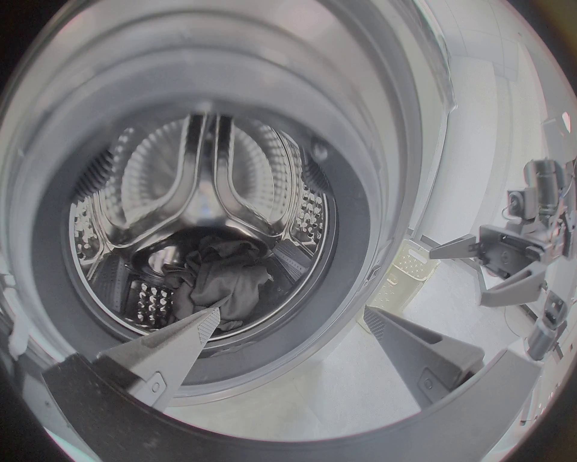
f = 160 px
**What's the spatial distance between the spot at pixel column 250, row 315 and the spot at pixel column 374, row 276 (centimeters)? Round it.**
22 cm

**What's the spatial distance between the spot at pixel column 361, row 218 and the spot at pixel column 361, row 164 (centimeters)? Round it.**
5 cm

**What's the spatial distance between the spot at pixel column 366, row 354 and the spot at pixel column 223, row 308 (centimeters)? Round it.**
62 cm

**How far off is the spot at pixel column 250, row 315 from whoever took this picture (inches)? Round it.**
Looks like 10 in.

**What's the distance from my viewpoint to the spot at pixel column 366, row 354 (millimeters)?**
Somewhere near 490 mm.

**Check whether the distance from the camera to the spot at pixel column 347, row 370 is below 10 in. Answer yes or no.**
No

